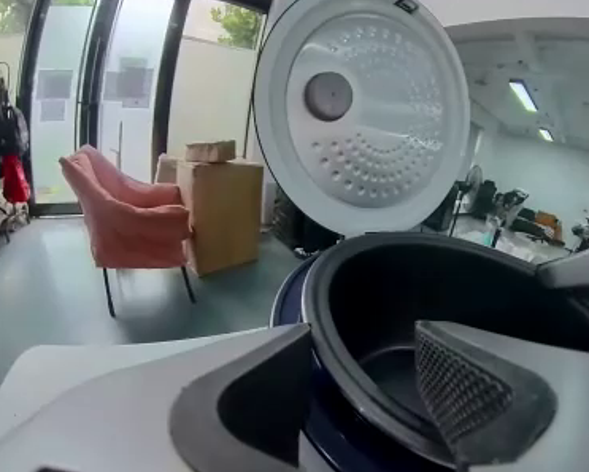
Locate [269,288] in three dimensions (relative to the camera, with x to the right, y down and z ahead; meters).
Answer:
(-0.189, 0.381, 1.793)

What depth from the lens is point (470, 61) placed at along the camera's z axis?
2155 mm

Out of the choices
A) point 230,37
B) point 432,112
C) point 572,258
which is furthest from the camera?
point 230,37

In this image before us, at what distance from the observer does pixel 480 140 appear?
4.45 metres

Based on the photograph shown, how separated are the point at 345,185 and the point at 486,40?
317.7cm

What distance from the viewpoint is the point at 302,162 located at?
208 mm

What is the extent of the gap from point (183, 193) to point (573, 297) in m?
1.93

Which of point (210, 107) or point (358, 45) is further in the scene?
point (210, 107)

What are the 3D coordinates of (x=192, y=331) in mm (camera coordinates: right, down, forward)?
(-582, 533, 1345)

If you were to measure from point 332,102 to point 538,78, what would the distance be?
3957mm

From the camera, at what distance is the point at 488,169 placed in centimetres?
443.7

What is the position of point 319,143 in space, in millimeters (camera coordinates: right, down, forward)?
(21, -84, 208)

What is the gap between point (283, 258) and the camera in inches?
87.93

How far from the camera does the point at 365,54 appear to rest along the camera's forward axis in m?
0.19

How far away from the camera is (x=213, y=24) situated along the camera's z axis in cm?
210.6

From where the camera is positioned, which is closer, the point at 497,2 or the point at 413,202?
the point at 413,202

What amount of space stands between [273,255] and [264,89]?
2.13 meters

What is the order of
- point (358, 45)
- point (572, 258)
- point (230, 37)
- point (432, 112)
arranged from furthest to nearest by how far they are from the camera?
point (230, 37) → point (432, 112) → point (358, 45) → point (572, 258)

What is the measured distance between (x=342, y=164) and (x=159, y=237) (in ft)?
4.51

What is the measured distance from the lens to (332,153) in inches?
8.47

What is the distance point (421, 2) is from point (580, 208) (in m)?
5.20

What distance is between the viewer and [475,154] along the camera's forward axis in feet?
15.14

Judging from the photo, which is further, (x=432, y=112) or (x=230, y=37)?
(x=230, y=37)
